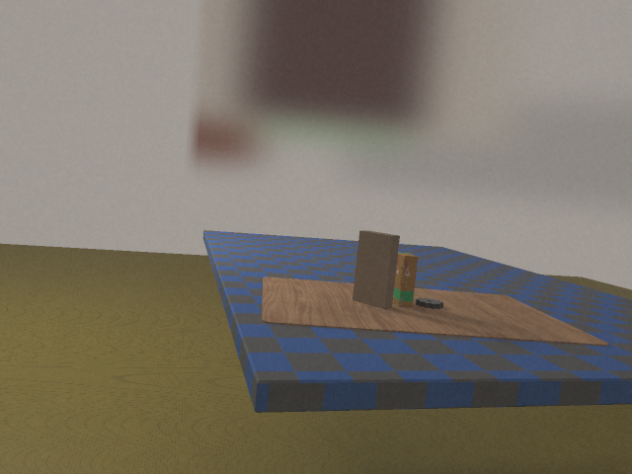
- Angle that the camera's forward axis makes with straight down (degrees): 84 degrees
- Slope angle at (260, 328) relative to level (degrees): 0 degrees
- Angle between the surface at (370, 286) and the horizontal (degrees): 90 degrees
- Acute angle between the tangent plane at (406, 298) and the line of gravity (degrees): 0 degrees
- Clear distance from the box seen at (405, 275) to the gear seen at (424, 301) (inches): 0.5 inches
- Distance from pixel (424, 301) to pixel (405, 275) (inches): 2.2 inches
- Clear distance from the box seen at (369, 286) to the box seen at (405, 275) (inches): 0.7 inches
